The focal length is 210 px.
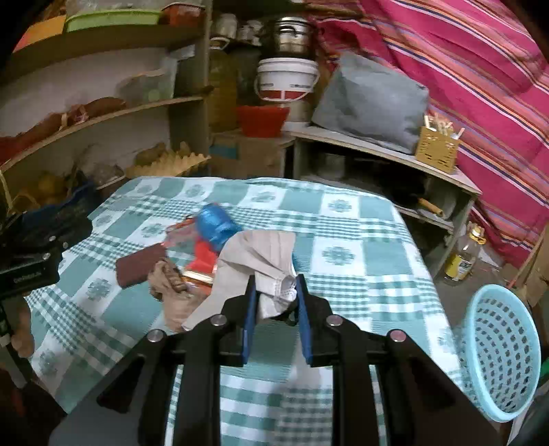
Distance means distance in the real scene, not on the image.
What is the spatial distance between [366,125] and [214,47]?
2.559 feet

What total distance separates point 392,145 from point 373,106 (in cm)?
16.4

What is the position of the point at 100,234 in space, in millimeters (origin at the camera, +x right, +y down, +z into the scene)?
(-348, 18, 315)

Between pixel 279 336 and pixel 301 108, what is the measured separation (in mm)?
964

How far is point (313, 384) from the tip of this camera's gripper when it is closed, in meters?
0.118

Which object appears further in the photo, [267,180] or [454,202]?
[454,202]

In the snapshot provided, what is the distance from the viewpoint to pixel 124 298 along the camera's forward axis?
214 mm

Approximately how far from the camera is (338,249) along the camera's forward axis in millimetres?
314

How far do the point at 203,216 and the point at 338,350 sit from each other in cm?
20.0

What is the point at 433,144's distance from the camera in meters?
0.548

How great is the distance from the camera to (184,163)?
2.480ft

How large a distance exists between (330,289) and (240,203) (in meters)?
0.249

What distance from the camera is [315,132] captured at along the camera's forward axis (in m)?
0.773

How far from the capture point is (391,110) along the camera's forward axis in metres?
0.605

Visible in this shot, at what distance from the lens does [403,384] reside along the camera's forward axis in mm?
40

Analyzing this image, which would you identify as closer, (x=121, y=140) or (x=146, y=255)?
(x=146, y=255)

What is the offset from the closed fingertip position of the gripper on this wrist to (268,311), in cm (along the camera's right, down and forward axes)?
(-0.5, 0.9, -2.4)

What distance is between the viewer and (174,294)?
205 millimetres

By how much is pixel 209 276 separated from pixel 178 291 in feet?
0.142

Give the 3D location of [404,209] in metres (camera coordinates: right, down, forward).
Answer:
(0.497, -0.060, 0.708)

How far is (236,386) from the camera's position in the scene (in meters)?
0.150

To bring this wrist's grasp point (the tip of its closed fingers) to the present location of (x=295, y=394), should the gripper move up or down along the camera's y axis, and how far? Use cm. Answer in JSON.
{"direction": "down", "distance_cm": 11.6}

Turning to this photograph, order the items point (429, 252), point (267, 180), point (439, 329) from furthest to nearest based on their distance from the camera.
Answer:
point (429, 252)
point (267, 180)
point (439, 329)

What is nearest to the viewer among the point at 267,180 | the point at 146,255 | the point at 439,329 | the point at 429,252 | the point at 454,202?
the point at 439,329

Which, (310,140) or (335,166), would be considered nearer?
(310,140)

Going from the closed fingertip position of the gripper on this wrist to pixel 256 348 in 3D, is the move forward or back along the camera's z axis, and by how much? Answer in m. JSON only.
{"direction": "forward", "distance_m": 0.056}

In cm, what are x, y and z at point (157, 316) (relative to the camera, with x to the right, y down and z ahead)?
(-13.8, 10.7, 20.3)
